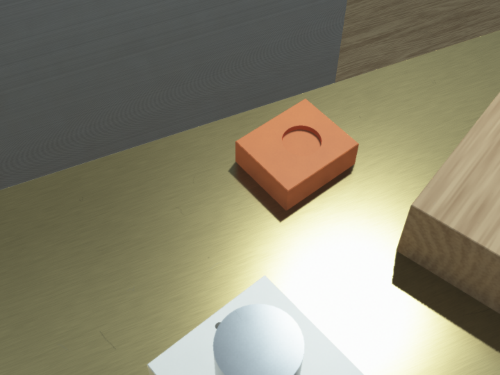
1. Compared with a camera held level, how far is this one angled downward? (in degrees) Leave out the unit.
53
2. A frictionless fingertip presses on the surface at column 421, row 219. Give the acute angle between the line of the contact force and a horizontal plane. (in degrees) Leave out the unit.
0
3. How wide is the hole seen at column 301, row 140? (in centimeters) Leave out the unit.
2.8
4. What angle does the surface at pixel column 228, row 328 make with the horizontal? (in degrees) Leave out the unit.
0
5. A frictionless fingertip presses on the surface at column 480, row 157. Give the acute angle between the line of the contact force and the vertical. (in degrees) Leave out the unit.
0
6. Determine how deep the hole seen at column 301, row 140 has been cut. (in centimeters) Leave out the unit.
0.4
